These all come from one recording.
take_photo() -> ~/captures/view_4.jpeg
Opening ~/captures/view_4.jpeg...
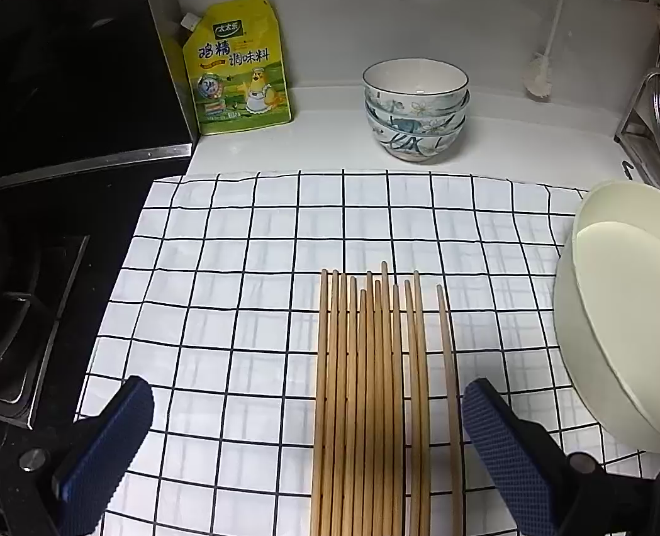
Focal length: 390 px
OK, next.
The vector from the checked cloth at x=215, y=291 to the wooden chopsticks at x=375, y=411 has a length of 181 millimetres.
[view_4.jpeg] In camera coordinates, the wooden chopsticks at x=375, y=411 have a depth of 286 millimetres.
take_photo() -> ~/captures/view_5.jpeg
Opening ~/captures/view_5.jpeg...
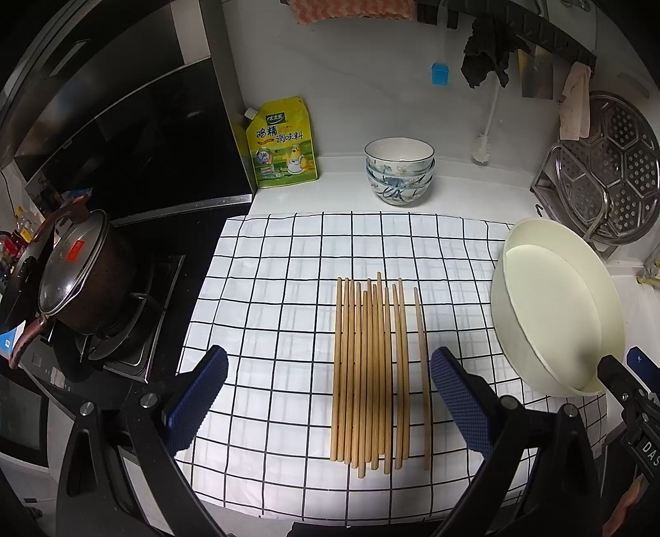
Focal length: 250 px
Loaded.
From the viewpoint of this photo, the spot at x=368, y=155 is 366 millimetres away.
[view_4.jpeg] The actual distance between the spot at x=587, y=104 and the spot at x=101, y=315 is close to 728 millimetres.
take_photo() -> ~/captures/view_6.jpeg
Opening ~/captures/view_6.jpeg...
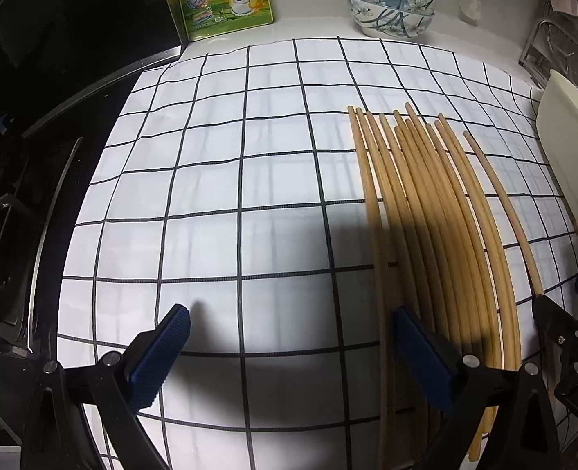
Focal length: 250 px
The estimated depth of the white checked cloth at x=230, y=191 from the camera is 147 millimetres.
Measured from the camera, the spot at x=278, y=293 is 122 millimetres away.
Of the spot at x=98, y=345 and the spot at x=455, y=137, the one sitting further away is the spot at x=455, y=137.
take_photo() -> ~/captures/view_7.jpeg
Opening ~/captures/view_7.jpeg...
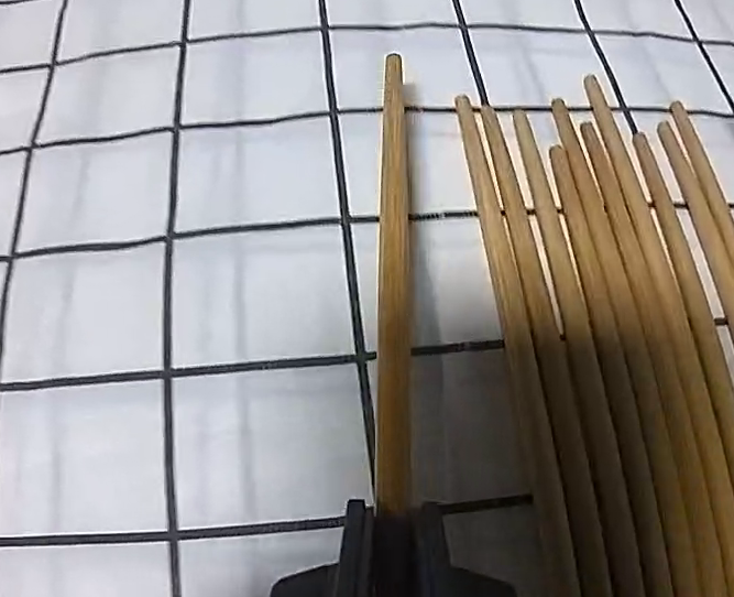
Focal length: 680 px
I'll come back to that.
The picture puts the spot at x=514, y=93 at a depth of 207 millimetres.
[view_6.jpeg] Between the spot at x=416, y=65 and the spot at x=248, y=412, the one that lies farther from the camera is the spot at x=416, y=65.
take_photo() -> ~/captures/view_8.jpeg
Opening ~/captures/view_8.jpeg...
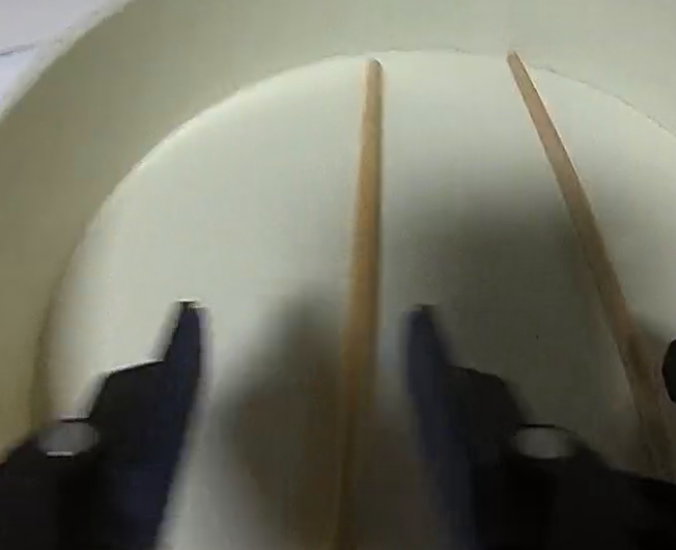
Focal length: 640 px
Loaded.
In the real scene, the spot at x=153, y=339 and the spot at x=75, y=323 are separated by 25 millimetres, point to point.
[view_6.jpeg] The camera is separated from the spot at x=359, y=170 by 149 millimetres.
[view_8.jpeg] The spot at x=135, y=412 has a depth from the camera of 92 millimetres.
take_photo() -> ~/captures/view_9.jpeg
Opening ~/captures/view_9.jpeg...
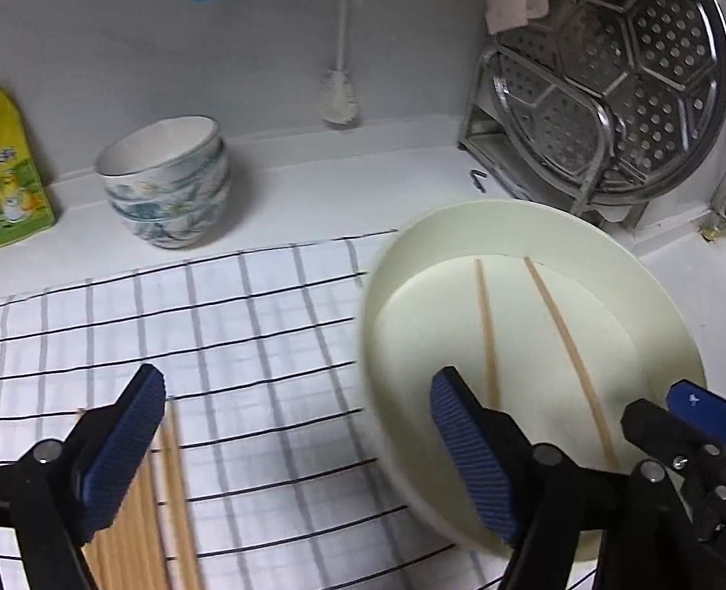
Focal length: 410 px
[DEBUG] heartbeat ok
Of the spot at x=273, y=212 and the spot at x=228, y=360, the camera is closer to the spot at x=228, y=360.
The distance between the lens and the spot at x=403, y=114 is 492 millimetres.
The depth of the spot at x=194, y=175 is 298 millimetres.
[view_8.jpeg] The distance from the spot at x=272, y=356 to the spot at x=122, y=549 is 105 millimetres.
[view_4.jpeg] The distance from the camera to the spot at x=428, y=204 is 397 millimetres.
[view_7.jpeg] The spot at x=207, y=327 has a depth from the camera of 165 millimetres.
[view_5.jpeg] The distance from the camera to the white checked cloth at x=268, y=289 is 356 millimetres.
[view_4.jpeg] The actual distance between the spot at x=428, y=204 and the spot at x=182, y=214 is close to 265 millimetres.
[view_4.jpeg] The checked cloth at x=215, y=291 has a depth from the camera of 350 millimetres.
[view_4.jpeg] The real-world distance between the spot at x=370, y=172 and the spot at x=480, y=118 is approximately 232 millimetres.
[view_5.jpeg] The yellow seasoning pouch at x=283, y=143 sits 437 millimetres from the camera.
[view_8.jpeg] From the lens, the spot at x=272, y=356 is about 181 millimetres away.
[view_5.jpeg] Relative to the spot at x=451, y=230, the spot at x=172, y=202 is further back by 96 millimetres.
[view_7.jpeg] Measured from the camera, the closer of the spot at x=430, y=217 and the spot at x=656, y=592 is the spot at x=656, y=592.
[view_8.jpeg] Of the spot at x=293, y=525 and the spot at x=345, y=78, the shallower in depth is the spot at x=293, y=525.
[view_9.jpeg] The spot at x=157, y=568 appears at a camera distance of 189 millimetres.
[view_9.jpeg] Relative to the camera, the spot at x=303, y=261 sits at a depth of 348 millimetres.
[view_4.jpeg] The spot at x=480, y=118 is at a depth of 505 millimetres.
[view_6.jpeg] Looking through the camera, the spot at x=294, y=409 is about 98 millimetres away.
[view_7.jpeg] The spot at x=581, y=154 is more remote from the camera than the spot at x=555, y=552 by 52 millimetres.
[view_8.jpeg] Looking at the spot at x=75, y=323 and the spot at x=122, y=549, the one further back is the spot at x=75, y=323.
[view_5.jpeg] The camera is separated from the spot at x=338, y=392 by 273 millimetres.
